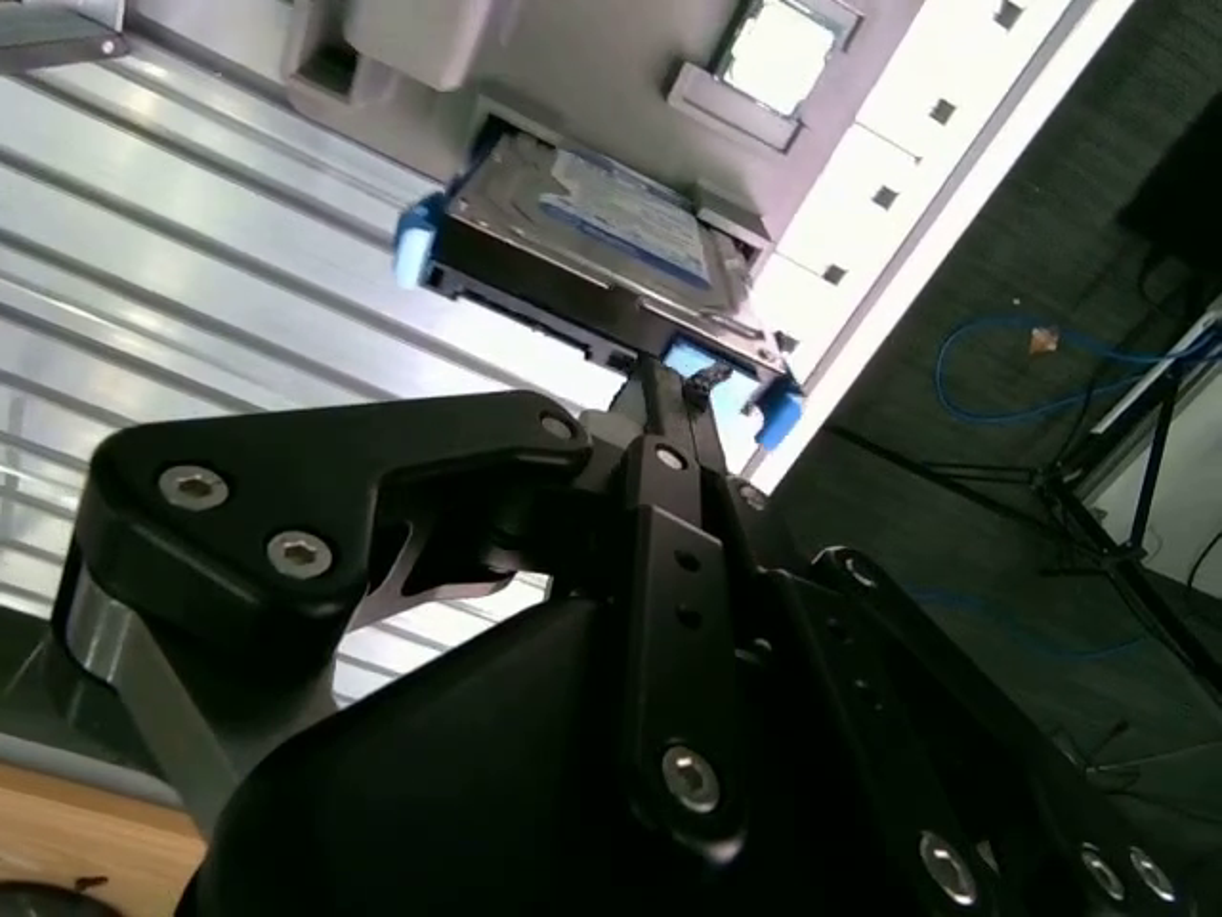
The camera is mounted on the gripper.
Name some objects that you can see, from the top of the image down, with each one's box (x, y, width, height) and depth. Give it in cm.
1. blue cable: [934, 315, 288, 111]; 123.2 cm
2. black tripod: [827, 361, 395, 340]; 118.1 cm
3. blue cable: [909, 590, 240, 73]; 151.6 cm

